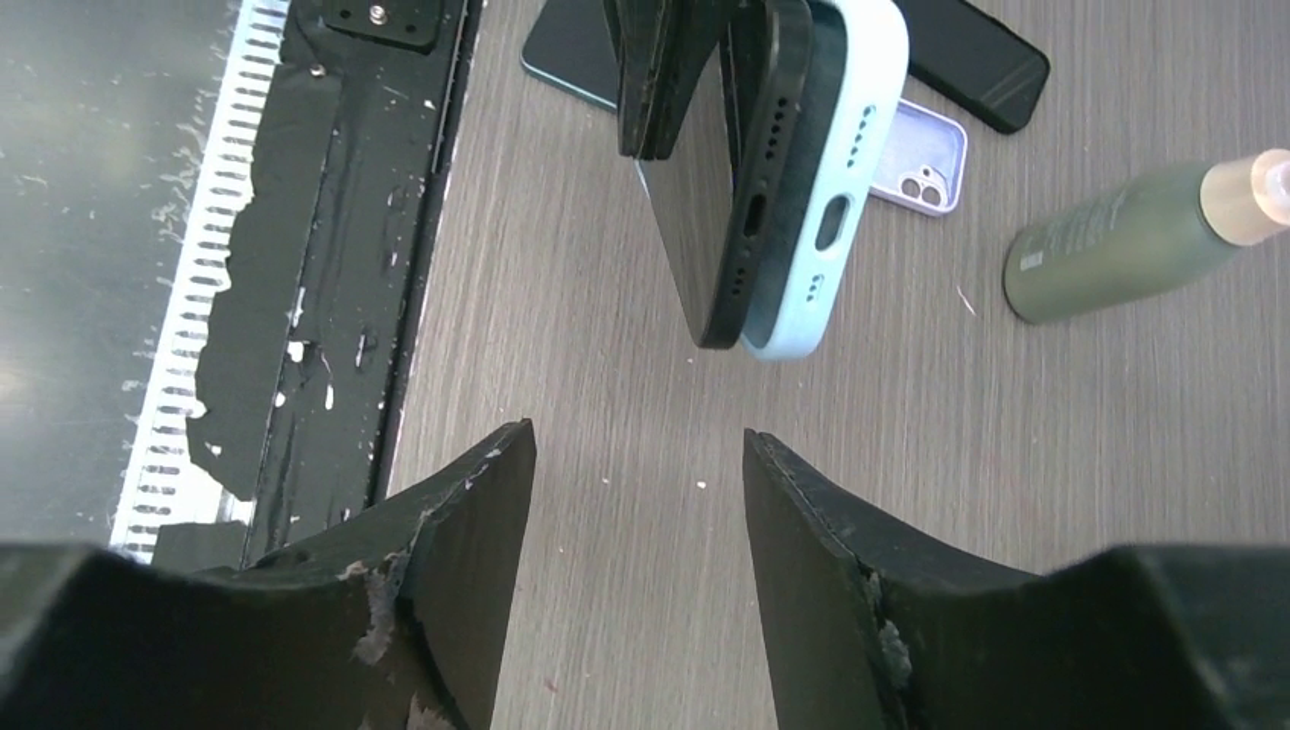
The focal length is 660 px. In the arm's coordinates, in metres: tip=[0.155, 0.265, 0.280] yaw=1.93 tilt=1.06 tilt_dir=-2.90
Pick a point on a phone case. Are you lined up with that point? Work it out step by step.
Phone case: at (925, 152)
Spot straight below the gripper: (551, 463)
Gap right in the picture ≈ 0.268 m
Gap up in the picture ≈ 0.232 m
Picture right, in the arm's axes = (cos(yaw), sin(yaw)) = (cos(1.93), sin(1.93)) = (-0.352, 0.936)
Picture up, in the arm's axes = (-sin(yaw), cos(yaw)) = (-0.936, -0.352)
Move = gap right × picture right + gap up × picture up = 0.268 × (-0.352, 0.936) + 0.232 × (-0.936, -0.352) = (-0.311, 0.169) m
New position = tip + move = (0.155, 0.265) + (-0.311, 0.169) = (-0.156, 0.434) m
Distance to move = √((-0.311)² + 0.169²) = 0.354 m
Lined up (within 0.02 m)? 0.354 ≥ 0.02, so no
